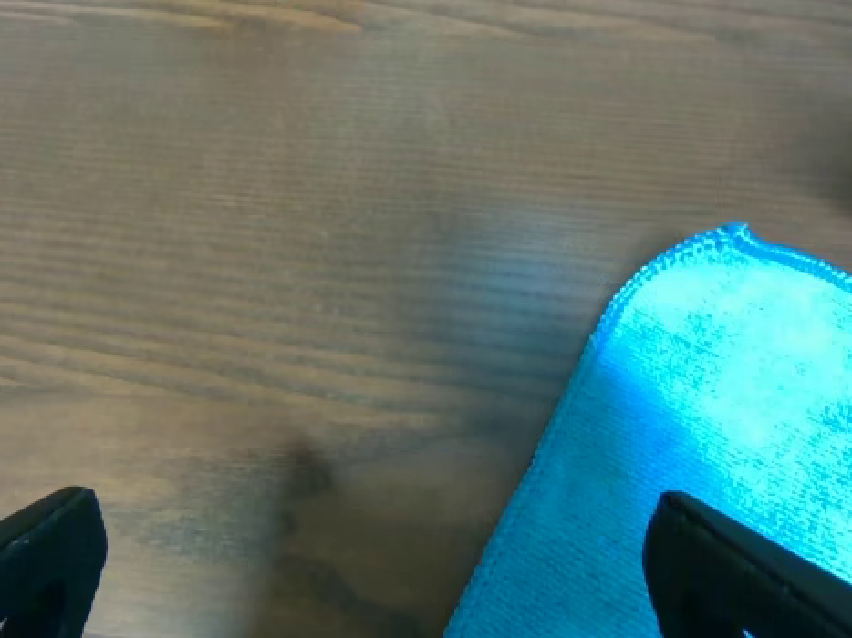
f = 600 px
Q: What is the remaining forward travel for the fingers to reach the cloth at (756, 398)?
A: The cloth at (756, 398): 8.0 cm.
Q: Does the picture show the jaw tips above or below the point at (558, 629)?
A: The jaw tips appear above the point at (558, 629) in the picture.
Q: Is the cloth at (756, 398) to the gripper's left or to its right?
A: right
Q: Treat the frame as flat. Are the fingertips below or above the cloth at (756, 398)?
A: The fingertips appear below the cloth at (756, 398) in the frame.
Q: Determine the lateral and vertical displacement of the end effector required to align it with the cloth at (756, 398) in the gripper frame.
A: You'd move 11.9 cm to the right and 3.1 cm down.
